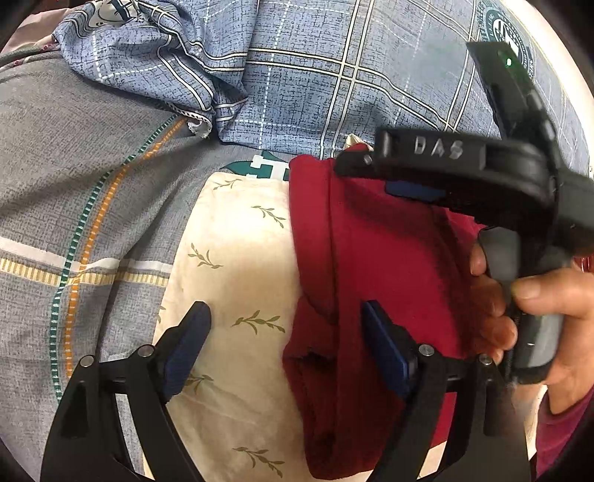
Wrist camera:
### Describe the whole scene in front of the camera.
A dark red cloth lies bunched up on a cream cloth with a green leaf print, with grey striped fabric on the left and blue plaid fabric behind. Two black gripper fingers with dark blue pads reach in from the bottom. On the right, a hand holds a black and grey device over the red cloth.

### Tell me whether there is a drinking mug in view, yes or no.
No, there is no drinking mug in view.

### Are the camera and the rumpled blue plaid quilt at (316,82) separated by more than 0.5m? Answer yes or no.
No.

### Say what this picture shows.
A black gripper is positioned at a dark red cloth lying among cream, grey striped and blue plaid fabrics, while a hand holds a black device on the right.

